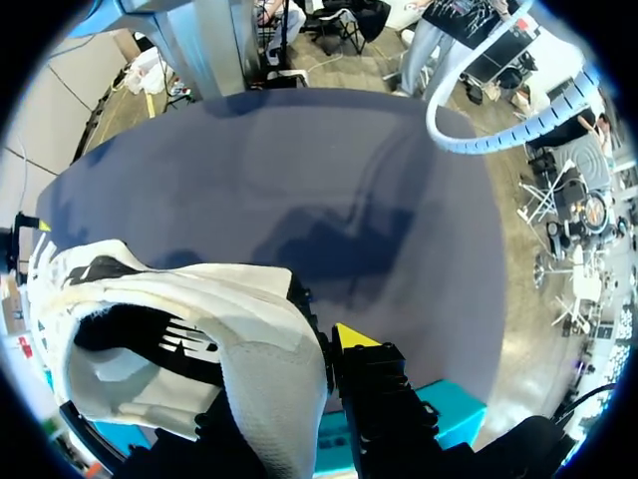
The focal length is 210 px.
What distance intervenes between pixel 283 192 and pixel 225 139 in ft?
0.516

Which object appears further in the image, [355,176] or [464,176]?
[464,176]

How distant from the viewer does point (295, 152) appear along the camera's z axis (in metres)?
0.337

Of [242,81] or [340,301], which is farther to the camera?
[242,81]

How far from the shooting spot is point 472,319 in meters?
0.346

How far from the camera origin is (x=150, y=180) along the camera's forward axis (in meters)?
0.301

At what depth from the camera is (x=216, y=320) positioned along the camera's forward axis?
0.071 metres

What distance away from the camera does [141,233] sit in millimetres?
291

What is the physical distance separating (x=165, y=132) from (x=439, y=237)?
596mm

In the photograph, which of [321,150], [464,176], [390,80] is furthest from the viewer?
[390,80]

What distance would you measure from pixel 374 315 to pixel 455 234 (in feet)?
0.759

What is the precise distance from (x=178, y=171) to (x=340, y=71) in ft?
5.296

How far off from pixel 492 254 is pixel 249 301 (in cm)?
52.7

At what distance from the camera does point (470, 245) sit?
0.361 m

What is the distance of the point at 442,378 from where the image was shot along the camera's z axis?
32.5 cm

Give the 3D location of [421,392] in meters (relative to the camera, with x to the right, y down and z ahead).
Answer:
(0.205, 0.292, 0.303)

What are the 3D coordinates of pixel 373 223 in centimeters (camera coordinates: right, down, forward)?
(9.2, -3.5, 33.9)

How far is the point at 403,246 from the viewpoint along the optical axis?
0.341 metres

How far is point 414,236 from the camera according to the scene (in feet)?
1.135

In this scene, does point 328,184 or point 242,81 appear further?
point 242,81

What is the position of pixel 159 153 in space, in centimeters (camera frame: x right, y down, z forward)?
(-31.8, -18.4, 30.8)

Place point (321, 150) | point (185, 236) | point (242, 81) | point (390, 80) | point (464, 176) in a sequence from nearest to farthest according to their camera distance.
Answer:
point (185, 236)
point (321, 150)
point (464, 176)
point (242, 81)
point (390, 80)

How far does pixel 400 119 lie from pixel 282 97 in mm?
251
